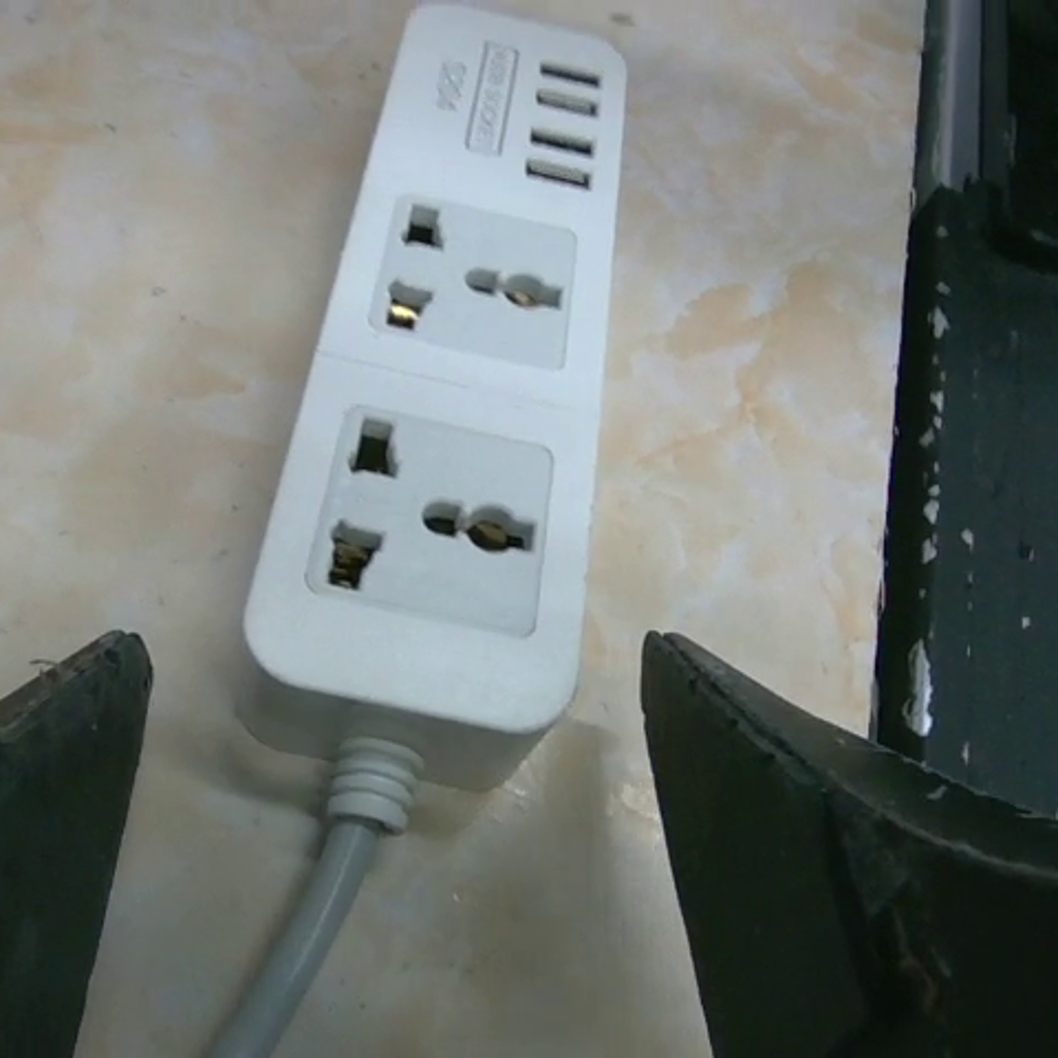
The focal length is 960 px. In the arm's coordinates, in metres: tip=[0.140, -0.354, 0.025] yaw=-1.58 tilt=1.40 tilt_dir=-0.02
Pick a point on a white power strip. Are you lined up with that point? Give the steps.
White power strip: pixel (424, 560)
Going straight down, the gripper lands at: (390, 652)
Offset right in the image ≈ 0.004 m
Offset up in the image ≈ 0.008 m
Image right, in the arm's axes = (cos(yaw), sin(yaw)) = (cos(-1.58), sin(-1.58)) = (-0.009, -1.000)
Image up, in the arm's axes = (-sin(yaw), cos(yaw)) = (1.000, -0.009)
Move = offset right * image right + offset up * image up = 0.004 * (-0.009, -1.000) + 0.008 * (1.000, -0.009) = (0.008, -0.004) m
New position = tip + move = (0.140, -0.354) + (0.008, -0.004) = (0.148, -0.358) m
Distance to move = sqrt(0.008^2 + (-0.004)^2) = 0.009 m
Lined up (within 0.02 m)? 0.009 < 0.02, so yes
